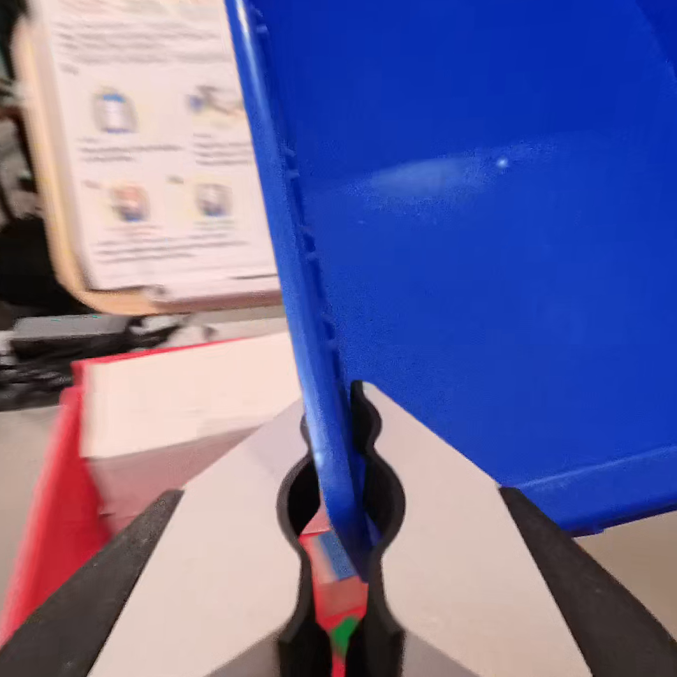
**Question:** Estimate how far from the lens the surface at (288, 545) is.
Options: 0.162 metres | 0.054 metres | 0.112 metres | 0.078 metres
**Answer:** 0.078 metres

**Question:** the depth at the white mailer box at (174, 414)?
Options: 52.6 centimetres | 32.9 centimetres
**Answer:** 32.9 centimetres

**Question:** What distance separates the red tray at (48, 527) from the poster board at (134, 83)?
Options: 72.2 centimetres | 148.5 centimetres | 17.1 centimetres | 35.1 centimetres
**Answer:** 35.1 centimetres

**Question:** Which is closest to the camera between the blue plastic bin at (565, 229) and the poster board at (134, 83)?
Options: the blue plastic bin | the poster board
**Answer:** the blue plastic bin

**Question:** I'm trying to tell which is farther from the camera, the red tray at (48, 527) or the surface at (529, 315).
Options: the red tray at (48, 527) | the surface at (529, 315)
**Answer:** the red tray at (48, 527)

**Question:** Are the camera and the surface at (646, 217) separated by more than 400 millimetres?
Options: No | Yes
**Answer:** No

